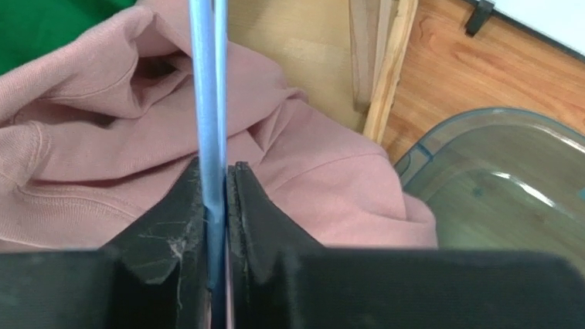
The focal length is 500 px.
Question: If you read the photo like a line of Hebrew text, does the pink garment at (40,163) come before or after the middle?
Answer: after

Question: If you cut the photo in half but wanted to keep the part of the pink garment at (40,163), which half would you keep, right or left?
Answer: left

